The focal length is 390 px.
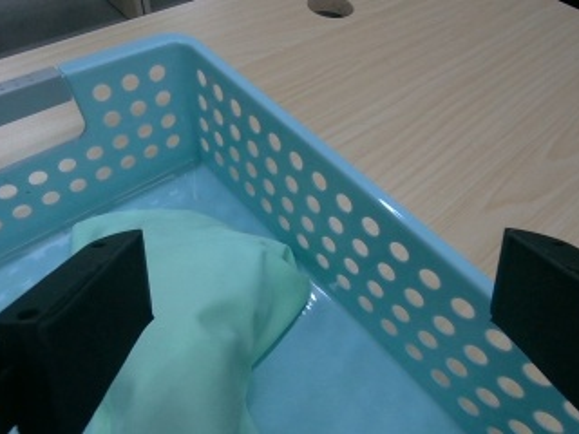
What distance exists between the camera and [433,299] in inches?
5.93

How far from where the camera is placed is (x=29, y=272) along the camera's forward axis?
0.676 feet

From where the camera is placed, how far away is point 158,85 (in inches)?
8.32

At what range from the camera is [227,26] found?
14.54 inches

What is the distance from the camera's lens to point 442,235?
246 mm

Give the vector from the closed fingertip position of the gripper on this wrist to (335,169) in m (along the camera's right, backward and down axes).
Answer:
(0.009, -0.045, -0.027)

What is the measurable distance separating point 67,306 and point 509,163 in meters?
0.307

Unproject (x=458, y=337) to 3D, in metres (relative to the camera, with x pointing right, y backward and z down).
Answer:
(0.065, -0.150, 0.046)

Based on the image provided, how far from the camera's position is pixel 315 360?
0.630 feet

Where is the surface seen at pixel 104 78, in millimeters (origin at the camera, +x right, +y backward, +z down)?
(-91, -191, -68)

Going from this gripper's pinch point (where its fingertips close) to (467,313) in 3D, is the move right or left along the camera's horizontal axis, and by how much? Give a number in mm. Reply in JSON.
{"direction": "right", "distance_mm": 54}

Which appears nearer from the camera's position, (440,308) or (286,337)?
(440,308)

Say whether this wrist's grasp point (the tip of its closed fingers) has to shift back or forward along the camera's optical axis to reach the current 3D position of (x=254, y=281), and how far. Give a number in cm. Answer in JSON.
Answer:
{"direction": "forward", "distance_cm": 5.6}

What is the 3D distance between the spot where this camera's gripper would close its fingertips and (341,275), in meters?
0.085

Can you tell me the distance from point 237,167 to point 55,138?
0.141 meters

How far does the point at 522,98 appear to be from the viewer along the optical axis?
0.342 m

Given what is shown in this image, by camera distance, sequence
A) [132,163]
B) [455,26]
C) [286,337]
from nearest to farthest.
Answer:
[286,337]
[132,163]
[455,26]

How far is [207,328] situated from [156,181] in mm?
137

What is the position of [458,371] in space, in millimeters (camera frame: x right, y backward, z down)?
(69, -159, 63)

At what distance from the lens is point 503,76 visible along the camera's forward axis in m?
0.359

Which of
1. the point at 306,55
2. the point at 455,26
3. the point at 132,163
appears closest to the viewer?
the point at 132,163

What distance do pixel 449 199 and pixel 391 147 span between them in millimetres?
57

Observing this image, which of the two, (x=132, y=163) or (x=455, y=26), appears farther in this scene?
(x=455, y=26)

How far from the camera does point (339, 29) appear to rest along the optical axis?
1.255 ft

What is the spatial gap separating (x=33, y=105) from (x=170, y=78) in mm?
68

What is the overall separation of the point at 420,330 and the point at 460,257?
0.045m

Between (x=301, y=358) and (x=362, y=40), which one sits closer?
(x=301, y=358)
